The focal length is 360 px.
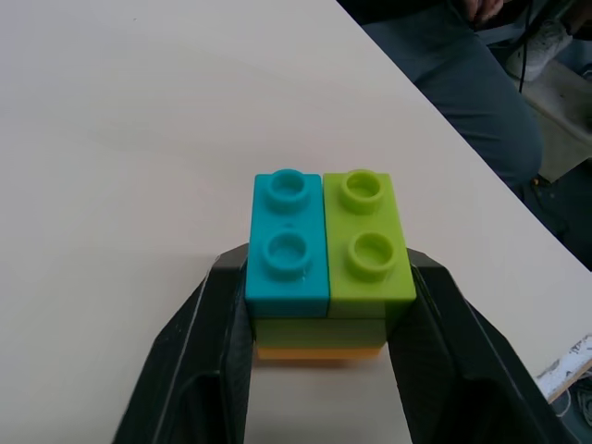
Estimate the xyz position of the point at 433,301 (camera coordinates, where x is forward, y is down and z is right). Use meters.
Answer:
(0.068, 0.015, 0.026)

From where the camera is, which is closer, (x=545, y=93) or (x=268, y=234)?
(x=268, y=234)

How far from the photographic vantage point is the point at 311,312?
73mm

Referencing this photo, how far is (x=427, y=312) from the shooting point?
2.59 inches

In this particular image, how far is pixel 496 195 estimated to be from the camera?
15.4cm

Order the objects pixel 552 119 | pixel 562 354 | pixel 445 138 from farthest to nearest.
pixel 552 119 → pixel 445 138 → pixel 562 354

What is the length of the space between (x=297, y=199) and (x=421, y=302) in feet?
0.106

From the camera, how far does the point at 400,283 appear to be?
0.070 metres

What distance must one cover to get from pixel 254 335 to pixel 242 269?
1.7 centimetres

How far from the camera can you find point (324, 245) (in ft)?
0.244

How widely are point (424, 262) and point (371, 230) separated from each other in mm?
17

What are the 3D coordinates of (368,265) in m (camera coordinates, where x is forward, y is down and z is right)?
(0.069, 0.009, 0.014)

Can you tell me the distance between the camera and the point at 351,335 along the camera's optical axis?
0.274 ft

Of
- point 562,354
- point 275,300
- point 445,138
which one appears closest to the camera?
point 275,300

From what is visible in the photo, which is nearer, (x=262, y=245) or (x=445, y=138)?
(x=262, y=245)

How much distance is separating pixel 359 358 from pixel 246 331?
0.103 feet

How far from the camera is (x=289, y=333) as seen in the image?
0.272 ft

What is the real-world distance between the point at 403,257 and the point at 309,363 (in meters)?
0.037

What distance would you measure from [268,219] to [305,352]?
0.115ft

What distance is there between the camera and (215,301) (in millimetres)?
68

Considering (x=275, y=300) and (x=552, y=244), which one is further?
(x=552, y=244)

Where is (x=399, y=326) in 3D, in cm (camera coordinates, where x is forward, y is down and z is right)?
(7.9, 2.3, 2.2)

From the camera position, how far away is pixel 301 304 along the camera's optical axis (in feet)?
0.231
